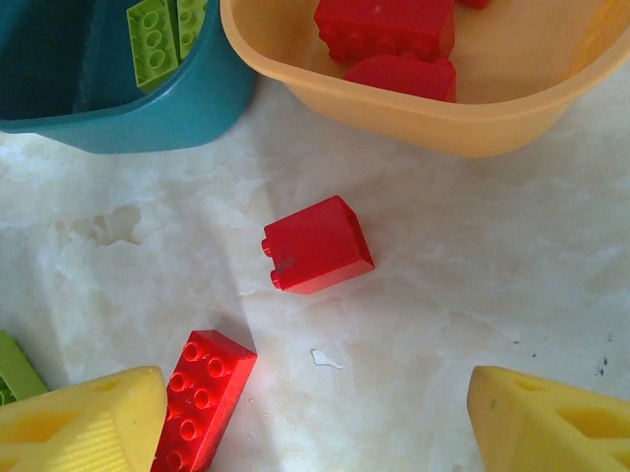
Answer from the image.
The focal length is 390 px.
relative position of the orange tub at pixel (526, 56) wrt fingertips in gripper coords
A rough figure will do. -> right 100 millimeters, then up 72 millimeters, then forward 133 millimeters
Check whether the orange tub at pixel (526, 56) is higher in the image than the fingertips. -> yes
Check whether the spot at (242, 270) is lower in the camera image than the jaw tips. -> no
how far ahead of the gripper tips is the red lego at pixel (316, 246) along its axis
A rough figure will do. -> 83 millimeters
